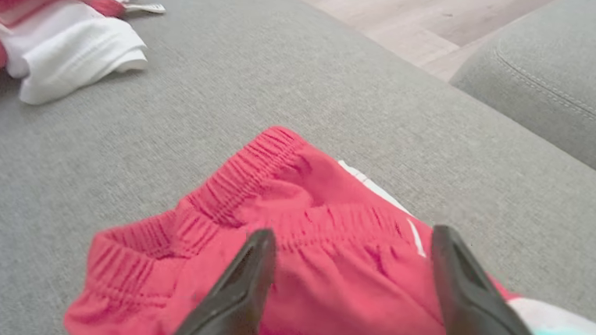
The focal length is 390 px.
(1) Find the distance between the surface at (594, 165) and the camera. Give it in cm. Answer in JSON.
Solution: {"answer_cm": 33.9}
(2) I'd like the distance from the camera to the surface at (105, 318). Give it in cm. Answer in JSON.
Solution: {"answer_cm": 12.7}
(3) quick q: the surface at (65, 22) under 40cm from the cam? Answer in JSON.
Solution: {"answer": true}
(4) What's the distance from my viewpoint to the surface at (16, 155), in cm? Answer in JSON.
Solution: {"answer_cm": 22.1}
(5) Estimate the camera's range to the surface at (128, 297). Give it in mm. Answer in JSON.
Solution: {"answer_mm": 131}
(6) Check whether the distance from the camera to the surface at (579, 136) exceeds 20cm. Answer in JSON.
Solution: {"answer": true}
